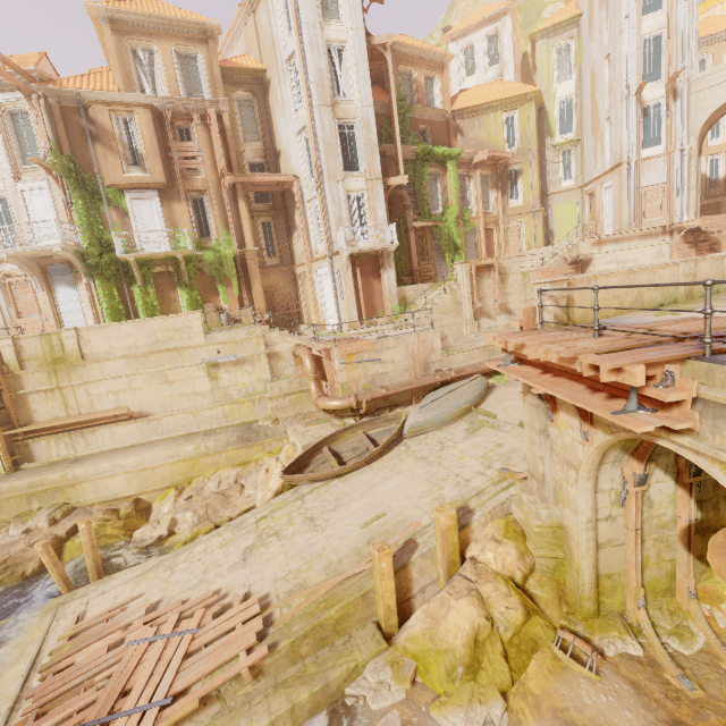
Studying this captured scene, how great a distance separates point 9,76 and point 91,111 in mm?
3072

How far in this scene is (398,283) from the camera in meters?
24.2

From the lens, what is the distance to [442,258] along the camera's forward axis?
89.3ft

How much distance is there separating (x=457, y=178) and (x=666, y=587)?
26.0 m

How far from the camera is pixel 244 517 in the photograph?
12836mm

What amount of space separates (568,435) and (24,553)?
1803 cm

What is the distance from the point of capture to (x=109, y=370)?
53.9 feet

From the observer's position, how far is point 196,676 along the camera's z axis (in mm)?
7477

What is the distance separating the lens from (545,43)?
28.8 m

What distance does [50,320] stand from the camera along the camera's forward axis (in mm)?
19875

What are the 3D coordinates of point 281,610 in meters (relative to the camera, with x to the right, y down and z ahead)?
(-1.94, 5.92, 8.67)

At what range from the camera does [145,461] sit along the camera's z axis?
15.5 meters

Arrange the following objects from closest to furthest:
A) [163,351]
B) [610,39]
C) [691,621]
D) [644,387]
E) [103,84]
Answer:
[644,387] → [691,621] → [163,351] → [103,84] → [610,39]

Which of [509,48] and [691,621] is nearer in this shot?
[691,621]

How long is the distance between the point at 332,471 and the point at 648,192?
27548mm

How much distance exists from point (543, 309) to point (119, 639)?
13.2 m

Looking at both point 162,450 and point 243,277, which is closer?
point 162,450

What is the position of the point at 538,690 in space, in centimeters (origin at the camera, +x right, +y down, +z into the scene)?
(339, 633, 702)

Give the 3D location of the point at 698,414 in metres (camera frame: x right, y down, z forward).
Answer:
(4.07, 0.63, 4.41)

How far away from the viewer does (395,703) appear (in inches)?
286

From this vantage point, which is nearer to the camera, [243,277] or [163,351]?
[163,351]

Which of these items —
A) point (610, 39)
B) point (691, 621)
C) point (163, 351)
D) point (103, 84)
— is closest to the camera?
point (691, 621)

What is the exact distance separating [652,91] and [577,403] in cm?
2929
